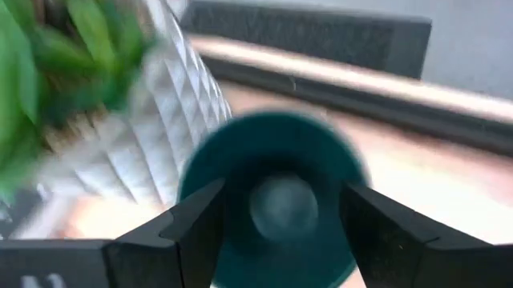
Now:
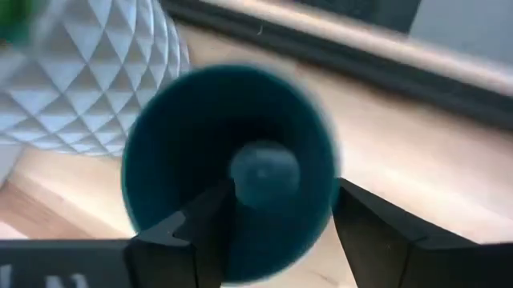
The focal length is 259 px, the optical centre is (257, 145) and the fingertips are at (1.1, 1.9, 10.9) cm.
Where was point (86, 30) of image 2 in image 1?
[167, 99]
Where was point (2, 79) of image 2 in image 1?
[106, 143]
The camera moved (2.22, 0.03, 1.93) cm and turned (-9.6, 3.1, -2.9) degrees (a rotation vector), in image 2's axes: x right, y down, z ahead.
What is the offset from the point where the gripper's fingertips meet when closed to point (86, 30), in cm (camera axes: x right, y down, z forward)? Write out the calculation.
In image 1: (167, 99)
Lens distortion: small
With the camera's turn undone = (167, 99) rotated by (9.6, -3.1, 2.9) degrees = (150, 46)
Parallax in x = 150 - 86 = 64 px
Pixels from centre = 150 - 257 = -107 px
Depth = (focal length * move right - pixels from centre * move ahead) / parallax = (259 * 2.22 - (-107) * 1.93) / 64 = (574.98 - (-206.51)) / 64 = 781.49 / 64 = 12.2 cm
Right of the camera ≈ -8.2 cm
Down from the camera ≈ -5.5 cm
Offset = (right, down, depth) - fingertips = (-8.2, -5.5, 12.2) - (1.1, 1.9, 10.9) = (-9.3, -7.4, 1.3) cm
If I closed now, would that point be between the fingertips? no
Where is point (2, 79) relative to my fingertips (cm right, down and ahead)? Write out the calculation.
In image 1: (106, 143)
Lens distortion: small
With the camera's turn undone = (106, 143) rotated by (9.6, -3.1, 2.9) degrees = (85, 90)
Parallax in x = 85 - 2 = 83 px
Pixels from centre = 85 - 257 = -172 px
Depth = (focal length * move right - pixels from centre * move ahead) / parallax = (259 * 2.22 - (-172) * 1.93) / 83 = (574.98 - (-331.96)) / 83 = 906.94 / 83 = 10.9 cm
Right of the camera = (x - centre x) * depth / focal length = (2 - 257) * 10.9 / 259 = -10.7 cm
Down from the camera = (y - centre y) * depth / focal length = (79 - 145) * 10.9 / 259 = -2.8 cm
Offset = (right, down, depth) - fingertips = (-10.7, -2.8, 10.9) - (1.1, 1.9, 10.9) = (-11.8, -4.7, 0.0) cm
If I closed now, would that point be between the fingertips? no
